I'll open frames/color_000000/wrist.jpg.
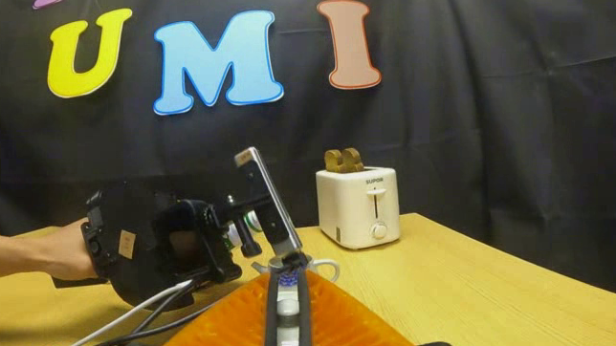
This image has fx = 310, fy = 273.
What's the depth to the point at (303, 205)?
That's 81.4 cm.
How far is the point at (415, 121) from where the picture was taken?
Looks like 81.7 cm.
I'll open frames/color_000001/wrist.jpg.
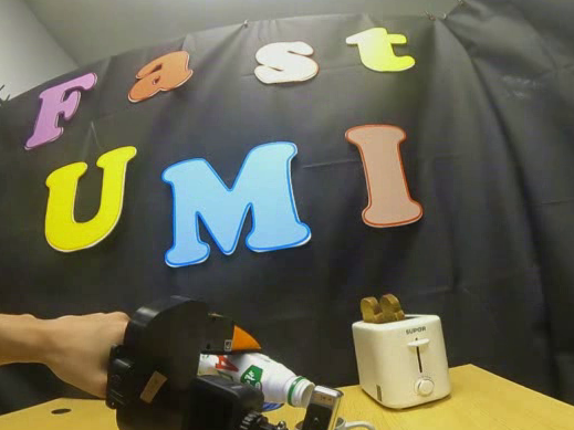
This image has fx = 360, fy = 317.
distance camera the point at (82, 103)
I'd estimate 108.7 cm.
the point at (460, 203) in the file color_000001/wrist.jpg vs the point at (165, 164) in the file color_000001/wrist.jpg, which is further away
The point at (165, 164) in the file color_000001/wrist.jpg, by depth.
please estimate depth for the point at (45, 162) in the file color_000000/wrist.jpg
Roughly 67.7 cm from the viewpoint.
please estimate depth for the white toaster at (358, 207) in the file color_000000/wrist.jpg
The depth is 55.8 cm.
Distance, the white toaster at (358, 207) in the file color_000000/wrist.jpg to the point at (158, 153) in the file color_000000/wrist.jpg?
Around 54.9 cm, point to point.
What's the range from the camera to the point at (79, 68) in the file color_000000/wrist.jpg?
It's roughly 67.8 cm from the lens.
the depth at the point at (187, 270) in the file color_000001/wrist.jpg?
It's about 81.8 cm away.
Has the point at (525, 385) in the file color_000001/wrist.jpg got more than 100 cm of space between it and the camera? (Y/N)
N.
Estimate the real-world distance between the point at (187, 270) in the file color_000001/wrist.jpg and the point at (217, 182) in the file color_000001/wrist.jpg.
The distance is about 26.2 cm.
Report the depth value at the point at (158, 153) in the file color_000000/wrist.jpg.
Roughly 75.2 cm from the viewpoint.
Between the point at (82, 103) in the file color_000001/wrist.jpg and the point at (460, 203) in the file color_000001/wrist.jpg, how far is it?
My estimate is 130.6 cm.
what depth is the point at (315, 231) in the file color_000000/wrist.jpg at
I'd estimate 75.3 cm.
